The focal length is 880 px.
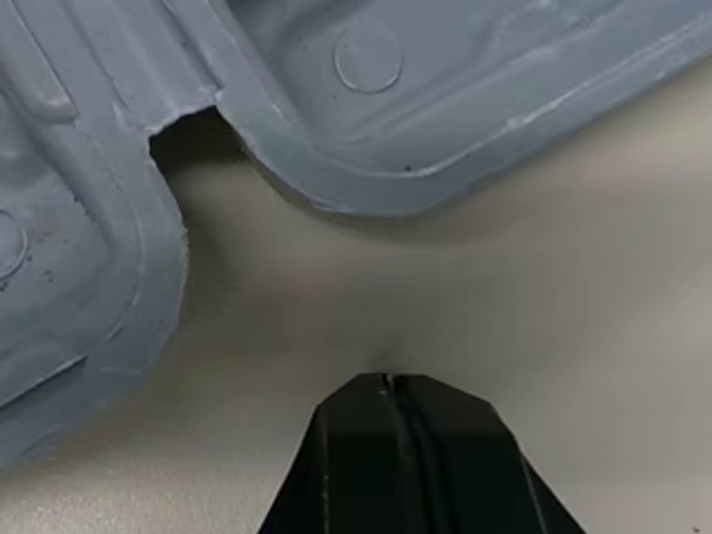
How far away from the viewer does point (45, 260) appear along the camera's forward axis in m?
0.089

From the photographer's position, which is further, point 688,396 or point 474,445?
point 688,396

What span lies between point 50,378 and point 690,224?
0.239 ft

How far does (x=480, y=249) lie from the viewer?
10.0cm

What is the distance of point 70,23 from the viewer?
3.38 inches

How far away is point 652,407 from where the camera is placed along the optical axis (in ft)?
0.334

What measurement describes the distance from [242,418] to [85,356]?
0.021 m

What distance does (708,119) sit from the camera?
0.340 ft

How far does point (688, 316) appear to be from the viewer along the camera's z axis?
0.103 m

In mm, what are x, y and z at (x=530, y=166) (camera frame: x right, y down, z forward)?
(19, -11, 100)

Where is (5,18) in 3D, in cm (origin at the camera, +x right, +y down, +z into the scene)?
(-3.4, -2.4, 8.6)

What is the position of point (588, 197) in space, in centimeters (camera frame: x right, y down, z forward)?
(2.6, -0.8, 10.1)

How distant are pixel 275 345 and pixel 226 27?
3.5cm

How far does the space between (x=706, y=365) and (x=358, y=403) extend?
1.74 inches

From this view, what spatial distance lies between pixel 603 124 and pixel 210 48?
0.046m

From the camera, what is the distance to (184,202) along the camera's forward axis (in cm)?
10.0

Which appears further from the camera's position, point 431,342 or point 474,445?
point 431,342

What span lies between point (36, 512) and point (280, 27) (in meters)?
0.059

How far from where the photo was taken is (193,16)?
8.1cm

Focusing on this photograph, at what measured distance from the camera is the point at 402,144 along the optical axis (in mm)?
91
